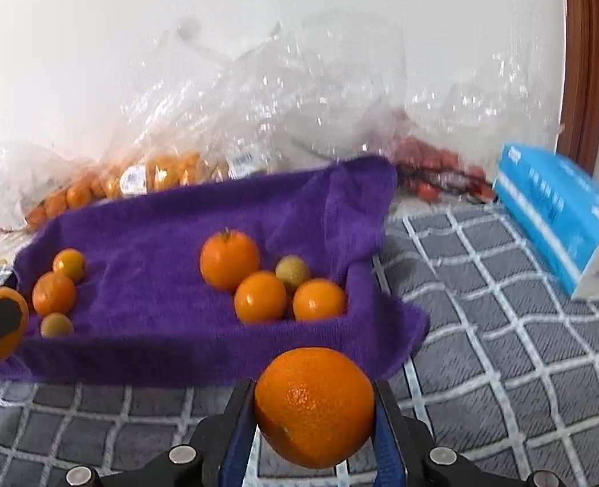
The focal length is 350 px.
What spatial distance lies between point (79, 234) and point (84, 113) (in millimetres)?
263

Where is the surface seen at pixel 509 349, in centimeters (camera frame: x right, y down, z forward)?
(12.3, 5.8, 17.2)

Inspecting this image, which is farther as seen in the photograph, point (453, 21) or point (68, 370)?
point (453, 21)

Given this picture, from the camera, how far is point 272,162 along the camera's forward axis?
38.5 cm

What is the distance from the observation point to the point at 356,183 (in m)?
0.340

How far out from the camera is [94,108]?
46.8cm

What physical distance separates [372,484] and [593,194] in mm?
266

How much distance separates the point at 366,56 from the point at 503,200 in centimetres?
18.4

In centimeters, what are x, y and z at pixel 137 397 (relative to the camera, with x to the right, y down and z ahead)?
(-10.0, 8.9, 18.3)

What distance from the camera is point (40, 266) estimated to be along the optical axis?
0.301 meters

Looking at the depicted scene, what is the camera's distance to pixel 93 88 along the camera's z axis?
451mm

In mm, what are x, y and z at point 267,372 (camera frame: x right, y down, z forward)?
(-10, 40, 104)

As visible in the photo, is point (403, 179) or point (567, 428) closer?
point (567, 428)

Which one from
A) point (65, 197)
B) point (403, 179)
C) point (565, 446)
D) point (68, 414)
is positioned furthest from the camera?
point (65, 197)

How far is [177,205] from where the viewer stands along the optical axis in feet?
1.146

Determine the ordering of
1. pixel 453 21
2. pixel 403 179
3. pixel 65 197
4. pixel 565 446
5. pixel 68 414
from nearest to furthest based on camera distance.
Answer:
pixel 565 446 < pixel 68 414 < pixel 403 179 < pixel 453 21 < pixel 65 197

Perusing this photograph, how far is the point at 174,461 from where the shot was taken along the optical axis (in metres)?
0.067

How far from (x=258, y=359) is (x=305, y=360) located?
8.0cm

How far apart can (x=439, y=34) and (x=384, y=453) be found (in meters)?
0.508

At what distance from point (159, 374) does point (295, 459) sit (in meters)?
0.123

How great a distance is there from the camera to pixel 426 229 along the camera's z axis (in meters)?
0.293

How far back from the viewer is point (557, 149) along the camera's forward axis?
1.479 feet
